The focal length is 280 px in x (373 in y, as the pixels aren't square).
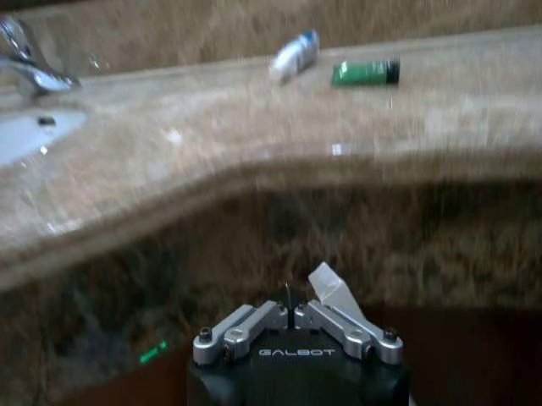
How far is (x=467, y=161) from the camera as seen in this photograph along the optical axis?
0.239 metres

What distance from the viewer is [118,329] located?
13.92 inches

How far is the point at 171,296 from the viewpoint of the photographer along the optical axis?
0.358 metres

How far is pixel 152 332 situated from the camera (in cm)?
37.4

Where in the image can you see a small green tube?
(364, 74)

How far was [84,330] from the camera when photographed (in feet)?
1.083

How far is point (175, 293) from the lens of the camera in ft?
1.173

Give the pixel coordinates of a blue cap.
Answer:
(312, 38)

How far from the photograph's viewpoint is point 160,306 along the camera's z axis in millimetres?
360

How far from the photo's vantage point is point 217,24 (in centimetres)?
65.4
